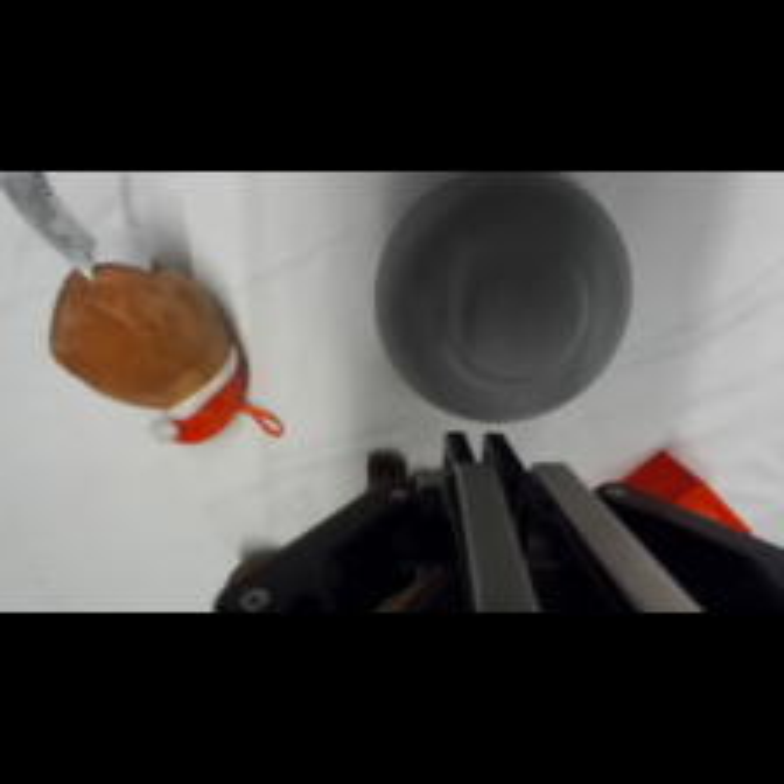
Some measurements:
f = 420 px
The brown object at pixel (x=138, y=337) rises 3.3in from the table.
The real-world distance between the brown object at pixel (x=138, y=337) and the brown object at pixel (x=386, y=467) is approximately 7.6in.
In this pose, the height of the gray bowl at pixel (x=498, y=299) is 2.4in.
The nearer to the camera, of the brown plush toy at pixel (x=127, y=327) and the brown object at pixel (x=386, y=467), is the brown plush toy.
